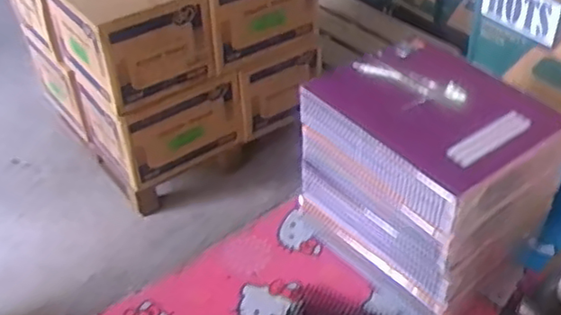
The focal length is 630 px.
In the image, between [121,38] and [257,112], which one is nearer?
[121,38]

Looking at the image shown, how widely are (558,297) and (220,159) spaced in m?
1.697

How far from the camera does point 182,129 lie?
84.31 inches

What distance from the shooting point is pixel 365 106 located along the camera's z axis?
748 millimetres

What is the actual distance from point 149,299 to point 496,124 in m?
0.486

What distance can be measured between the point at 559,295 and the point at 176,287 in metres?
0.474

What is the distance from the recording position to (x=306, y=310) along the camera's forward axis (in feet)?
2.638

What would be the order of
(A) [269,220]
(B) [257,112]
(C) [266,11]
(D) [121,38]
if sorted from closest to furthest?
1. (A) [269,220]
2. (D) [121,38]
3. (C) [266,11]
4. (B) [257,112]

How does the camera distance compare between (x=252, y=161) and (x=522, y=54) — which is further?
(x=252, y=161)

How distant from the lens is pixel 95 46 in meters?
1.878

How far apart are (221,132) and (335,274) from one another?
1455 mm

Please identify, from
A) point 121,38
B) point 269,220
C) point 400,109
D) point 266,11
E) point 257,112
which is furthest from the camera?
point 257,112

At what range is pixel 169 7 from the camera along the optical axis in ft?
6.317

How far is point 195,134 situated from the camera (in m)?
2.200

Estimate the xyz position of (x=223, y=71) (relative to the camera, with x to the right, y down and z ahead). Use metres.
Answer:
(-0.191, -0.292, 2.141)

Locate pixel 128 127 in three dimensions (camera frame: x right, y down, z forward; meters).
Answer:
(-0.483, -0.098, 2.048)

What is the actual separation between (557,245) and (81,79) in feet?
5.611

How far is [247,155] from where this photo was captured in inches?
93.27

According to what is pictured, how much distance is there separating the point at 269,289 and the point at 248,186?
152.5 centimetres

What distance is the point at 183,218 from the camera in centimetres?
230.3

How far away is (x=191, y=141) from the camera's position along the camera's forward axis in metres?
2.220

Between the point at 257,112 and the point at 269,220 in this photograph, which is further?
the point at 257,112

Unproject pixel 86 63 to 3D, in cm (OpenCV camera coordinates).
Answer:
(-57.8, -28.4, 192.2)
